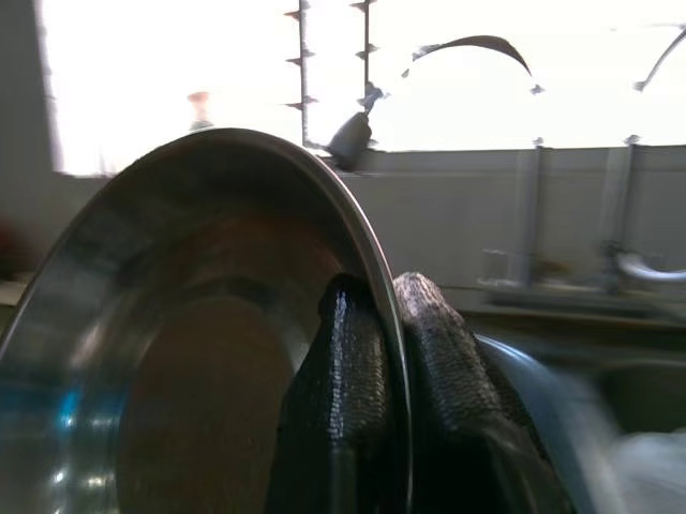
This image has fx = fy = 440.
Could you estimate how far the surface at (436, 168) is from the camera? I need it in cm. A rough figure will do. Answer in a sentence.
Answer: The surface at (436, 168) is at a depth of 62 cm.
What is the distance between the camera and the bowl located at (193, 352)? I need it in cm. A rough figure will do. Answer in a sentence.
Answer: The bowl located at (193, 352) appears at a camera distance of 16 cm.
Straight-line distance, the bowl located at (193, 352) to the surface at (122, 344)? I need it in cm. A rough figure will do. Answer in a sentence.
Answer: The estimated distance from the surface at (122, 344) to the bowl located at (193, 352) is 4 cm.
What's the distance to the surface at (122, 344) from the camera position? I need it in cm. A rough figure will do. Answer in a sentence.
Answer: In camera coordinates, the surface at (122, 344) has a depth of 17 cm.
